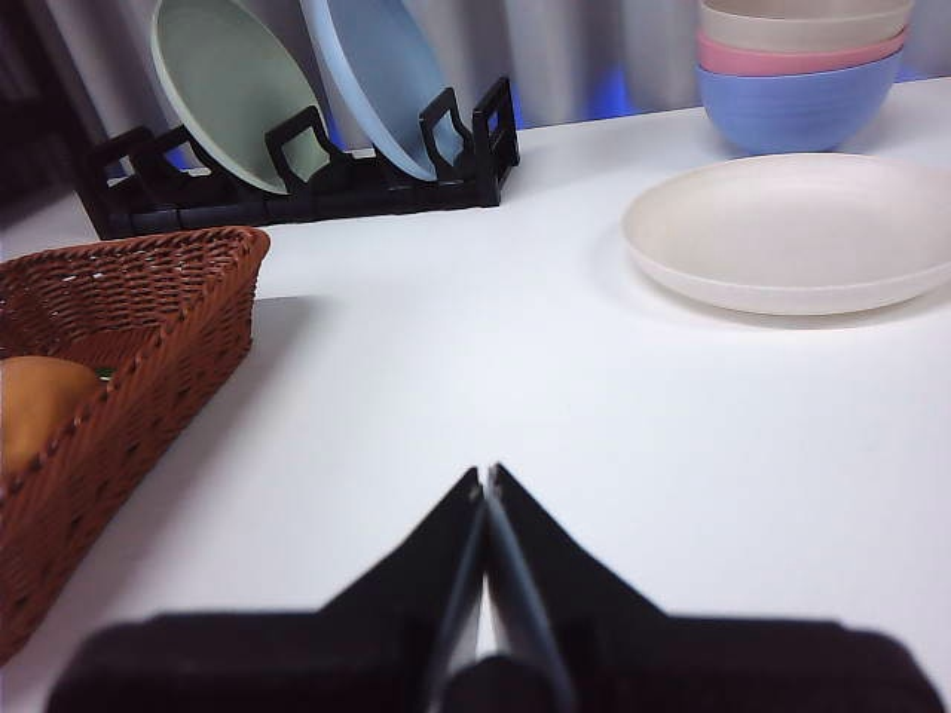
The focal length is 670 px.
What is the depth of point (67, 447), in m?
0.25
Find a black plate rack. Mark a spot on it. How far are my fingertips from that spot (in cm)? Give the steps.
Where the fingertips would meet: at (486, 483), depth ≈ 13.4 cm
Black plate rack: at (159, 199), depth ≈ 63.6 cm
Ahead = object depth − fingertip depth = 63.6 − 13.4 = 50.2 cm
Right of the fingertips ≈ -30.9 cm
Down from the fingertips ≈ -17.2 cm
Distance = √(ahead² + right² + down²) = √(50.2² + (-30.9)² + (-17.2)²) = 61.4 cm
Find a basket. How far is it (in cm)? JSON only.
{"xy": [153, 308], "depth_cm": 43.5}
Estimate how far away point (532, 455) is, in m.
0.30
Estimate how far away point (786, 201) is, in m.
0.46
